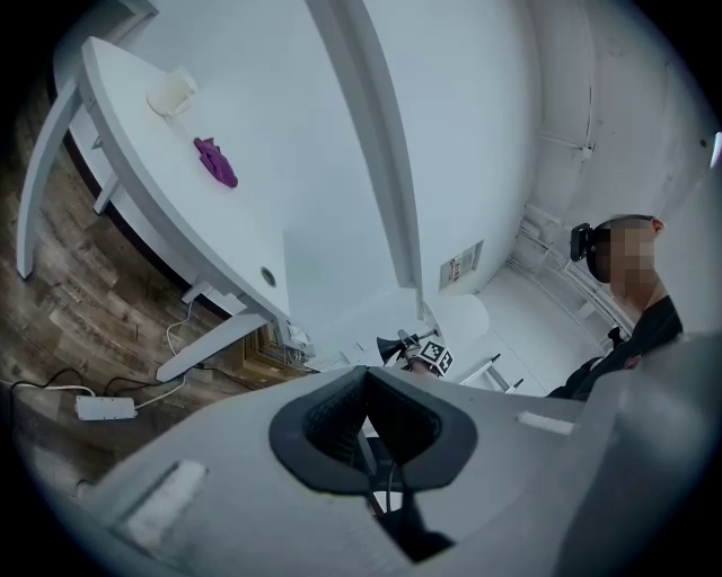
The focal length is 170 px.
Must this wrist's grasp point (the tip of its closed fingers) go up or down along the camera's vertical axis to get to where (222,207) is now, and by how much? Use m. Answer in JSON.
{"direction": "up", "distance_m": 0.243}

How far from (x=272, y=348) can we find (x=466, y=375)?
6.049ft

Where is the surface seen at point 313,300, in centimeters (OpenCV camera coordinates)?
(-37.7, 12.6, 122.8)

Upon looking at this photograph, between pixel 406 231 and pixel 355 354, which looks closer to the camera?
pixel 406 231

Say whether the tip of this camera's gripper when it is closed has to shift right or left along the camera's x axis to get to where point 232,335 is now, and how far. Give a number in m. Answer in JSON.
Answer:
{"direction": "left", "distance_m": 0.397}

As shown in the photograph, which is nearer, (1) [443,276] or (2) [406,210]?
(2) [406,210]

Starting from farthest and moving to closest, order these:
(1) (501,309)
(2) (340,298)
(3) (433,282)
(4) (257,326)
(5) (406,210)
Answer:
(1) (501,309), (3) (433,282), (2) (340,298), (5) (406,210), (4) (257,326)

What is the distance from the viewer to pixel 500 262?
1.928m

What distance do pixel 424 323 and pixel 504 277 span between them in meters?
1.389

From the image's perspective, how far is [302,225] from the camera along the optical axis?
2.808 ft

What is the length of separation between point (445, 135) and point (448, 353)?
100.0 centimetres

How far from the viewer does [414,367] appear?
1.441 feet

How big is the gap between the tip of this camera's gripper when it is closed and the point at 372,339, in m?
1.820

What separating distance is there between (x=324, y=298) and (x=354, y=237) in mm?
517

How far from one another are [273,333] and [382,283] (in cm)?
91.2

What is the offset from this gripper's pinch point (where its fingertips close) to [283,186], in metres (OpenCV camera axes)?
(-0.381, -0.504, 0.580)

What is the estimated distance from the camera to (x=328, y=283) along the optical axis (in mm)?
1188

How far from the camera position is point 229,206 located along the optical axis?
0.373 m

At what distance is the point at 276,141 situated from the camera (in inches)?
21.78

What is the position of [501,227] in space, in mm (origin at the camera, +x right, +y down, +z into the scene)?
(1398, -574, 1423)

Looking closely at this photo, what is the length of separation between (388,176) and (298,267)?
0.748 m

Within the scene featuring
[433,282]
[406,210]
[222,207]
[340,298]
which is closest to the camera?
[222,207]

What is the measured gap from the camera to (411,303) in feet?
5.681

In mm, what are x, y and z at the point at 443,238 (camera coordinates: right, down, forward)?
(579, -328, 1158)

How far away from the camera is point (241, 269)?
0.325m

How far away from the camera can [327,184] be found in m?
0.766
